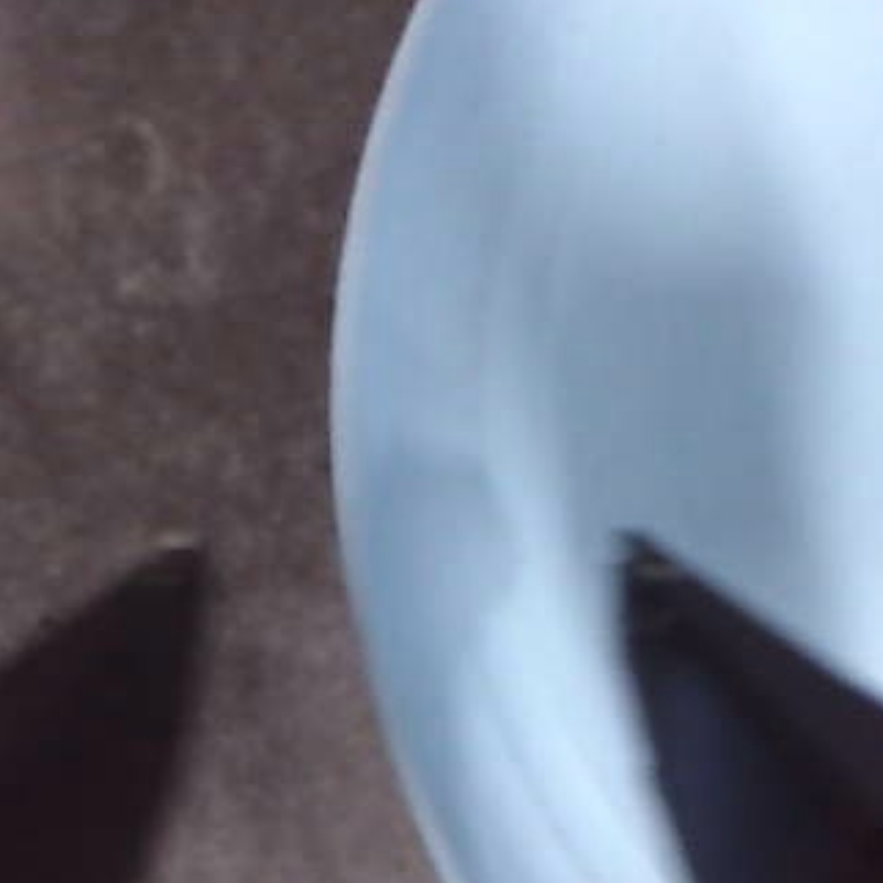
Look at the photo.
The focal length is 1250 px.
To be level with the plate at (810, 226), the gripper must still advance 4.8 centimeters.
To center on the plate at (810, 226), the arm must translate right.
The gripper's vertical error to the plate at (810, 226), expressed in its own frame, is 2.7 centimeters up.
